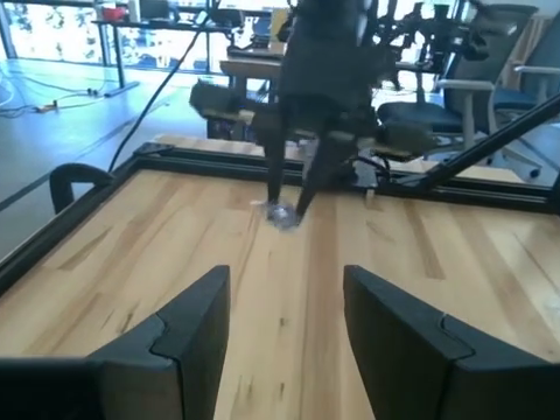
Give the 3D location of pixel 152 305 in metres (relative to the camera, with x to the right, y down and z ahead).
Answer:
(-0.137, 0.102, 0.394)

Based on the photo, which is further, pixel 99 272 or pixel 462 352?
pixel 99 272

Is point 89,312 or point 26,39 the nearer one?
point 89,312

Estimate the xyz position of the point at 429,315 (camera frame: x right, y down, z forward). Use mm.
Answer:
(30, 21, 76)

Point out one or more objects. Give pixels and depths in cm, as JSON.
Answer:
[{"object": "table", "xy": [285, 292], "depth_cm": 43.0}]

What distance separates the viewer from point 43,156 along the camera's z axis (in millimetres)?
2775

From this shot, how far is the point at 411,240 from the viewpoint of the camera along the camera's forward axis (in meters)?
0.54

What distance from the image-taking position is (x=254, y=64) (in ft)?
5.77

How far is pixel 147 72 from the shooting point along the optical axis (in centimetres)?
459.3

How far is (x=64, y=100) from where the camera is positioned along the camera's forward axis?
3.95m

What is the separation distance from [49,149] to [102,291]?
119.15 inches

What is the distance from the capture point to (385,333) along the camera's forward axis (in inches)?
3.15

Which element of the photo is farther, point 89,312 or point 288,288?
point 288,288

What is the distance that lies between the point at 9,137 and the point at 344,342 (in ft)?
11.90

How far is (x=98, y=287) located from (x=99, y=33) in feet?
16.33

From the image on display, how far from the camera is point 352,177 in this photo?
66.5 centimetres

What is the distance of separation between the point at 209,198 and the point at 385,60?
0.42 metres

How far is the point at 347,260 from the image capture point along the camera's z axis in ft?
1.61
